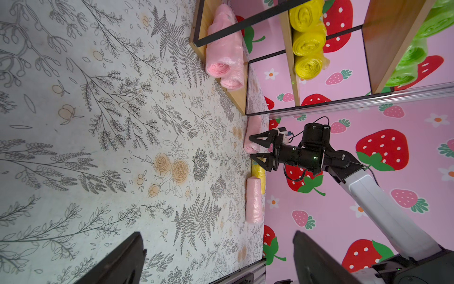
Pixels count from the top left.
**If the pink trash-bag roll at (224, 50) were picked up and set down at the yellow roll at (309, 42), which way would it have moved across the image: left or right?**
right

**Moving the pink trash-bag roll at (224, 50) toward the pale pink roll at (254, 213): up or down, as seen in the picture?**
down

**Is the pale pink roll at (254, 213) positioned nearer to the camera than the pink trash-bag roll at (224, 50), or farther away from it? Answer with closer or farther.**
farther

**To get to the yellow roll at (309, 42), what vertical direction in the photo does the pale pink roll at (254, 213) need to move in?**
up

**Thinking about the yellow roll at (309, 42), would the pale pink roll at (254, 213) need to go farther away from the camera or closer to the camera to end up in the same spot?**
closer

